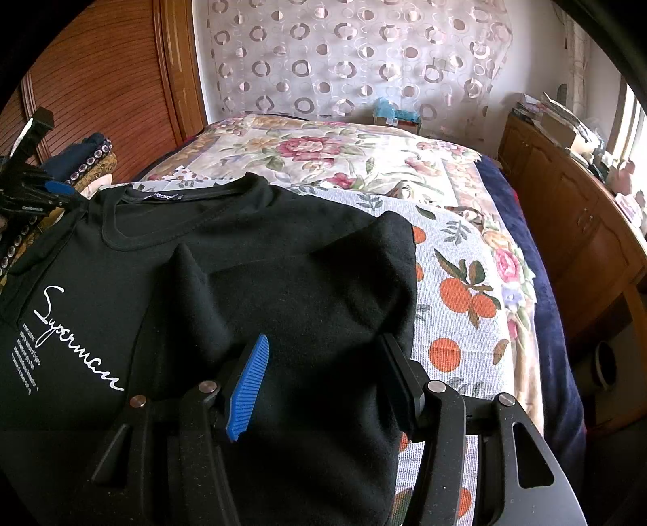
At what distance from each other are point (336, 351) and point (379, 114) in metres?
1.801

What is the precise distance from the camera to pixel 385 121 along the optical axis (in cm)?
142.4

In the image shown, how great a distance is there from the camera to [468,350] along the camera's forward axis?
0.128 metres

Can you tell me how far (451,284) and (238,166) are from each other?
2.742 ft

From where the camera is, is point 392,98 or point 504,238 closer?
point 504,238

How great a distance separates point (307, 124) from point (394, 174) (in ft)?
1.994

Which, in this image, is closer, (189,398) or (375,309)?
(189,398)

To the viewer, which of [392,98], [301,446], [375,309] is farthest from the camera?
[392,98]

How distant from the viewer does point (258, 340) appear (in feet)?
0.369

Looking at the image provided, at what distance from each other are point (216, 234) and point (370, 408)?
0.531 ft

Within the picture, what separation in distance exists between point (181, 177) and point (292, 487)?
37.84 inches

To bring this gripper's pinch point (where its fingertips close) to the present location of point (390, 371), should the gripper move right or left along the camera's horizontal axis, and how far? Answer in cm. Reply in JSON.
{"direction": "right", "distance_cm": 2.5}

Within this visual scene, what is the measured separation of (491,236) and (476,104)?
1.497 meters

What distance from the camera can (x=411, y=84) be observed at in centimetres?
131.5

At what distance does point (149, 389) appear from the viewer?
10.4cm

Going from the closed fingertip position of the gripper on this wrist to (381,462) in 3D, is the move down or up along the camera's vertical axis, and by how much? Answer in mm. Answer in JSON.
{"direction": "down", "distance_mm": 47}

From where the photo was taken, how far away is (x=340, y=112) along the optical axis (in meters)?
1.616

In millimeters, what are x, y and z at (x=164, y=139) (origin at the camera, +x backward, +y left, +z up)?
(-951, 807, 689)

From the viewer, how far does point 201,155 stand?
883 millimetres

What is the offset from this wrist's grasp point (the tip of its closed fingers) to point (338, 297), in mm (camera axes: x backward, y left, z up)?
(-14, -8, 23)

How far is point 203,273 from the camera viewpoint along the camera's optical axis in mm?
154

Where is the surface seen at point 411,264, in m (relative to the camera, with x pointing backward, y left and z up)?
(-0.145, -0.053, 0.006)

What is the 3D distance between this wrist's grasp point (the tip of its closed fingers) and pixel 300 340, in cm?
1.3

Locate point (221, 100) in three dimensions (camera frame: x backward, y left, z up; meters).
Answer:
(-1.628, 0.868, 1.489)

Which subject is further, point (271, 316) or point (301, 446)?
point (271, 316)

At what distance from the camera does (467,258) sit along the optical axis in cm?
17.4

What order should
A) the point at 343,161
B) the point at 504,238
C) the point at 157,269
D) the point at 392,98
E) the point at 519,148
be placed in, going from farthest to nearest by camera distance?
the point at 392,98
the point at 519,148
the point at 343,161
the point at 504,238
the point at 157,269
